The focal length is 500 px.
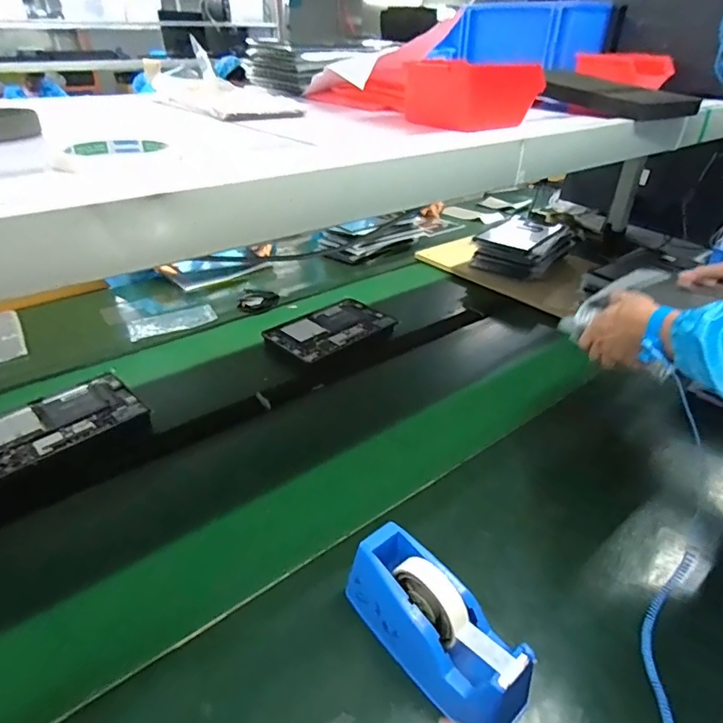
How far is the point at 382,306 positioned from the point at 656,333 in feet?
2.546

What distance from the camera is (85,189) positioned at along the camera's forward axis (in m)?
0.385

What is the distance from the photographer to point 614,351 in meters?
0.685

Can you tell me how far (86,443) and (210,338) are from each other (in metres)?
0.354

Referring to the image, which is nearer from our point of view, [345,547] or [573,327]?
[345,547]

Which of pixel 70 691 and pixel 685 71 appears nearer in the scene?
pixel 70 691

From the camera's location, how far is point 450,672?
47.1 cm

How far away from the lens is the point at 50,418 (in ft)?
2.714

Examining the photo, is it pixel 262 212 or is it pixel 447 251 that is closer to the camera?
pixel 262 212

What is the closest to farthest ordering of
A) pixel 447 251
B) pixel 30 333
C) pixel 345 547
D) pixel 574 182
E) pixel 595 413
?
pixel 345 547
pixel 595 413
pixel 30 333
pixel 447 251
pixel 574 182

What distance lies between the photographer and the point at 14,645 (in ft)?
1.774

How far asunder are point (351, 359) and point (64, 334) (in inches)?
24.63

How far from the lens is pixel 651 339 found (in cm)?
57.8

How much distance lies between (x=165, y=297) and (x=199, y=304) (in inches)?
8.52

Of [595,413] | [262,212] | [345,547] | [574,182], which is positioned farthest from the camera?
[574,182]

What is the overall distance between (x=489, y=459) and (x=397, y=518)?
0.174 m

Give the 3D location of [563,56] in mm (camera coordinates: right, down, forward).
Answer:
(394, -596, 984)

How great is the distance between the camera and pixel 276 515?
659 millimetres

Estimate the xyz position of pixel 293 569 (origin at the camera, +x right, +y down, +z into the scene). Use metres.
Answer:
(-0.081, 0.250, 0.606)

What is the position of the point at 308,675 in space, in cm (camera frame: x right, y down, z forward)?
(-5.4, 32.2, 51.6)

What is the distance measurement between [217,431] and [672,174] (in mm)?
1366

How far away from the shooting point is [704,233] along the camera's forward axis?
138.2cm

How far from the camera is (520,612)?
0.558 metres
